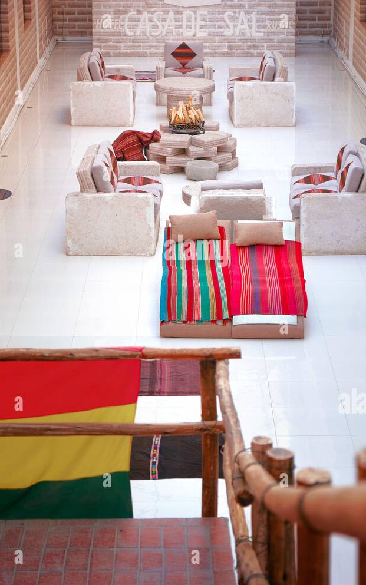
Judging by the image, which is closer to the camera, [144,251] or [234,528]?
[234,528]

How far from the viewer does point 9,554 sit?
4.40 m

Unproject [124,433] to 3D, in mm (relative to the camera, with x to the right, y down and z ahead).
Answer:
(-257, 623, 4435)

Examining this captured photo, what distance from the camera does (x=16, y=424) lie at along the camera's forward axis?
14.5ft

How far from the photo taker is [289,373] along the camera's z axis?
8163mm

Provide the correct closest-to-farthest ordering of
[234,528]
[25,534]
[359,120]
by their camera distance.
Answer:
[234,528] < [25,534] < [359,120]

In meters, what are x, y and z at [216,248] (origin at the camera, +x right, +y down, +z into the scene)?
(0.32, -0.41, 9.41)

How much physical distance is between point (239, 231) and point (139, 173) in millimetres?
3092

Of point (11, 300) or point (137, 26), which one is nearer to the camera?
point (11, 300)

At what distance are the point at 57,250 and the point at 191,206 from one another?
1853mm

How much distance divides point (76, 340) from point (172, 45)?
10701mm

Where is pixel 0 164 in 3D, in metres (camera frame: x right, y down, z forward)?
(-2.55, -1.80, 14.06)

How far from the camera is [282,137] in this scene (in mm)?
15372

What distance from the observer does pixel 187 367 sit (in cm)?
833

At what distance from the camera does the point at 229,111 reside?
659 inches

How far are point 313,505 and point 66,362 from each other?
110 inches

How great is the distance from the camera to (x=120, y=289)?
9.78m

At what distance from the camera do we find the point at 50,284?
9.87 m

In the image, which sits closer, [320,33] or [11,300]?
[11,300]

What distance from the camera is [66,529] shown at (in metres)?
4.58

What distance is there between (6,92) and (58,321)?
7.64 meters

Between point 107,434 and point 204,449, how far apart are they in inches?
24.6

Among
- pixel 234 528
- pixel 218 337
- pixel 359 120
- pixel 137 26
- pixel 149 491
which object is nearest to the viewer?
pixel 234 528
